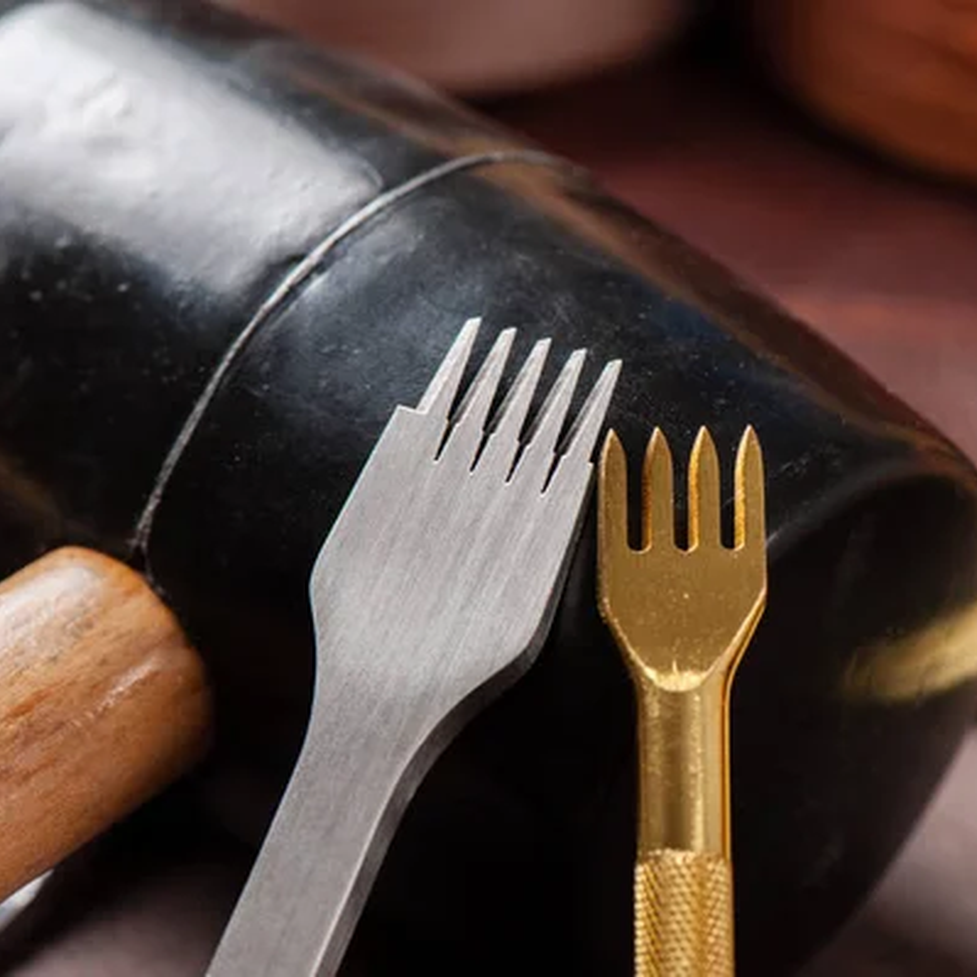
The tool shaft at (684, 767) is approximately 0.8 cm in width.
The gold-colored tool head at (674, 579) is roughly 1.4 cm across.
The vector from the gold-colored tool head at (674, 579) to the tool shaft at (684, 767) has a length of 1.7 cm.
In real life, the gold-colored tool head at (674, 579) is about 2.2 cm long.
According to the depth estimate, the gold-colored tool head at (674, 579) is 23.2 cm from the camera.
